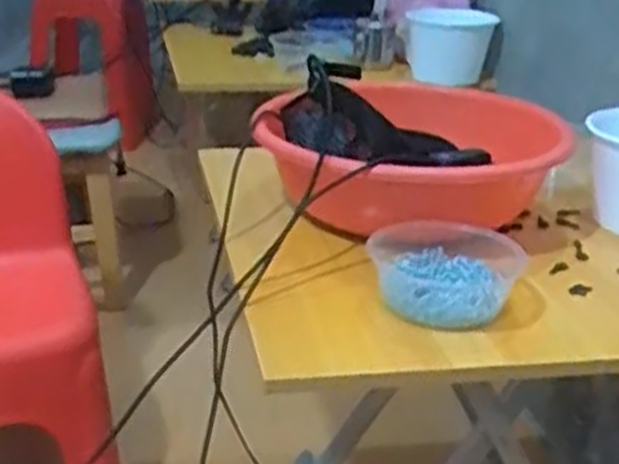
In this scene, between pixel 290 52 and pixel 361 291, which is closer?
pixel 361 291

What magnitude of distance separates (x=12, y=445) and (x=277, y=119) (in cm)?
78.5

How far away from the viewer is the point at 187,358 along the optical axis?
4.362ft

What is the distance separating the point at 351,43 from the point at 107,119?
0.495 meters

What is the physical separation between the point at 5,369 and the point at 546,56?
95.9cm

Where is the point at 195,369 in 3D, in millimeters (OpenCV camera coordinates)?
(-170, 205, 1350)

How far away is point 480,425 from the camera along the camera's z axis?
1059mm

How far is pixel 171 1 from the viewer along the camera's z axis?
2.450 meters

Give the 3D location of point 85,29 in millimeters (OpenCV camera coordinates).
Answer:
(-609, -552, 2446)

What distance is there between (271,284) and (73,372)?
1.300 ft

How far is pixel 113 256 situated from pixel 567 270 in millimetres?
1139

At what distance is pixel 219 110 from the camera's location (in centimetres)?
226.1

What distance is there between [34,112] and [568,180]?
96.1 centimetres

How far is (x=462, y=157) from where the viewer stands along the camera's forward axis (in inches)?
38.60

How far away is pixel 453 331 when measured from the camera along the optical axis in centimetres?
83.3

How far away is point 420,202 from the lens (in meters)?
0.977

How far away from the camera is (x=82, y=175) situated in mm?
1651

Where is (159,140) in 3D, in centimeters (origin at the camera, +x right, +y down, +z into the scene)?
(-45.3, -27.5, 271.6)

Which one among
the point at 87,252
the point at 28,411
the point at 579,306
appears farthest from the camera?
the point at 87,252

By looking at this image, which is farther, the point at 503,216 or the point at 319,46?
the point at 319,46

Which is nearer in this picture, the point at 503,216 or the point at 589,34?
the point at 503,216

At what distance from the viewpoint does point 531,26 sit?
5.030ft

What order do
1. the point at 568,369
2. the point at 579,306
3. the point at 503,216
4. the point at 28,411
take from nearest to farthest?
1. the point at 568,369
2. the point at 579,306
3. the point at 503,216
4. the point at 28,411
